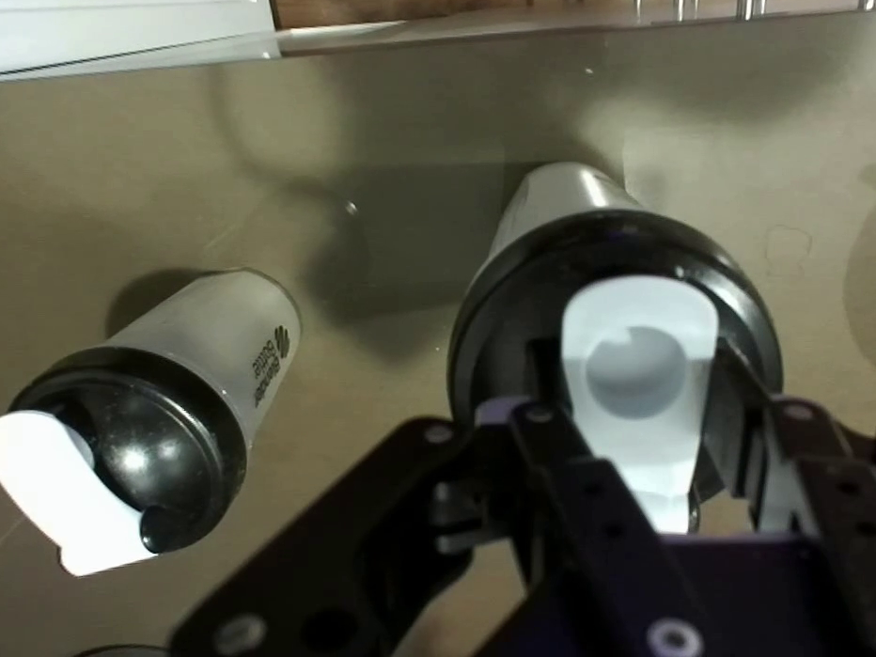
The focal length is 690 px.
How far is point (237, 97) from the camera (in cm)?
36.0
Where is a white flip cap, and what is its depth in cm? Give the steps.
Location: (34, 451)
Edges: (5, 414), (121, 565)
Span in pixels = √((121 − 5)² + (565 − 414)²) = 190 px
Real span ≈ 7.3 cm
Depth = focal length × real span ÷ span in pixels = 690 × 7.3 ÷ 190 = 26.5 cm
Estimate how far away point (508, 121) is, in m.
0.360
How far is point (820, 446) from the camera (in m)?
0.117
